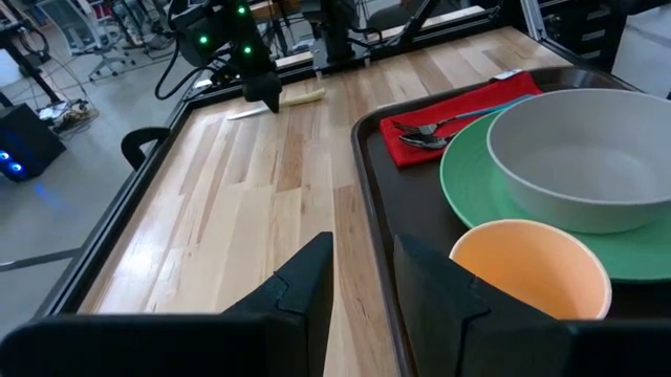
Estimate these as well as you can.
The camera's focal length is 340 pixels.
the pale grey bowl at [579, 141] or the cup at [518, 252] closer to end-of-arm tool: the cup
lateral correction for the fork at [425, 130]: 11 cm right
jaw tips to the fork at [425, 130] forward along the approach axis: 39 cm
